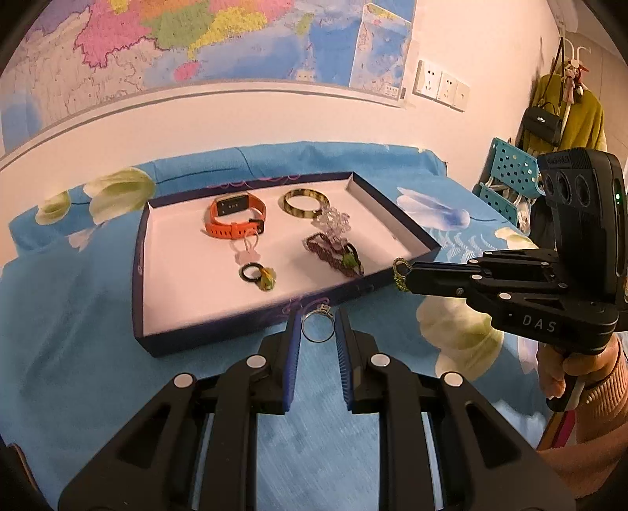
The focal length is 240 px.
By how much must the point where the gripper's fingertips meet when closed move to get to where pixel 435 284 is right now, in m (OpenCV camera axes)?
(0.078, -0.015, 0.012)

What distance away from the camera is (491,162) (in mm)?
763

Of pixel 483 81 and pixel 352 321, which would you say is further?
pixel 483 81

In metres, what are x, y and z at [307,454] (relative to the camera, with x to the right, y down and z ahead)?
(-0.006, 0.127, 0.114)

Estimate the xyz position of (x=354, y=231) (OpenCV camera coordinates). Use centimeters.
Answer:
(4.7, -2.7, 29.1)

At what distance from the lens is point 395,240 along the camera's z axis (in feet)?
0.959

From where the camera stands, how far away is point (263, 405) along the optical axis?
0.066 meters

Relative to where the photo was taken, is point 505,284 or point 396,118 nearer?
point 505,284

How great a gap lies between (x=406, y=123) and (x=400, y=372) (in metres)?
0.560

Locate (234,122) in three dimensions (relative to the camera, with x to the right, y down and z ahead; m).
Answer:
(-0.126, -0.201, 0.318)

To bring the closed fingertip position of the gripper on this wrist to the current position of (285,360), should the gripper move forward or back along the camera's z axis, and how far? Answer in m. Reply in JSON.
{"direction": "back", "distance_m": 0.049}

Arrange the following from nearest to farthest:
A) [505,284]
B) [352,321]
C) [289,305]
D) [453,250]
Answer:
[505,284]
[289,305]
[352,321]
[453,250]

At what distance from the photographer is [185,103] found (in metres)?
0.258

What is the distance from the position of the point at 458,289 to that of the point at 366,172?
1.269ft

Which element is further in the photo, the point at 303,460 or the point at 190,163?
the point at 190,163

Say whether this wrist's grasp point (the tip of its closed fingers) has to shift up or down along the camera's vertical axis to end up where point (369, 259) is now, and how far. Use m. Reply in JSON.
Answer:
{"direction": "up", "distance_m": 0.028}

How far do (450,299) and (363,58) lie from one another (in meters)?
0.420

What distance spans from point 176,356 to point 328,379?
4.52 inches

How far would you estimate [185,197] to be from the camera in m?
0.258

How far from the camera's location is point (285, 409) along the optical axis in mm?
68

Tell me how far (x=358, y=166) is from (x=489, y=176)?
75.8 centimetres

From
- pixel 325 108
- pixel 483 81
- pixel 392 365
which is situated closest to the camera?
pixel 392 365

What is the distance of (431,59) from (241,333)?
633 mm

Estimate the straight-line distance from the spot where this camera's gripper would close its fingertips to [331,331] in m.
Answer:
0.065

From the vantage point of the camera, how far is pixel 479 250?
0.309 metres

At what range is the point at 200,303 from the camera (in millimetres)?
184

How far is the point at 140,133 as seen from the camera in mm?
248
